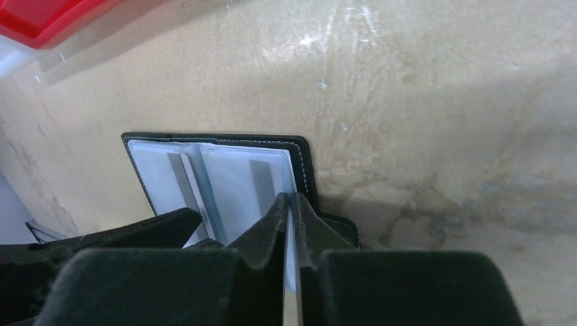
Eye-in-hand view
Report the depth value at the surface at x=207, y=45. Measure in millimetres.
142
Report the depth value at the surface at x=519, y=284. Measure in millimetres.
111
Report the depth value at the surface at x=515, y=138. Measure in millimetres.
91
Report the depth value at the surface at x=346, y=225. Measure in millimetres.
142
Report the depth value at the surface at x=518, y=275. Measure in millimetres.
110
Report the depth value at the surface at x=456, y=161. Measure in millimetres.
104
